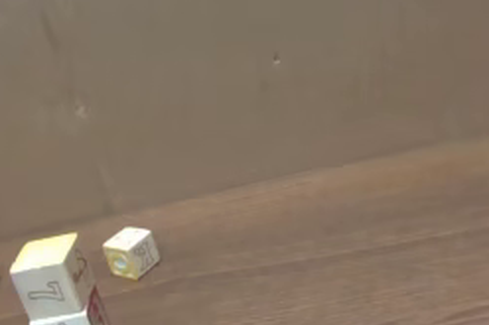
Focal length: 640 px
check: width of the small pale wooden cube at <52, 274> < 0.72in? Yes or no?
no

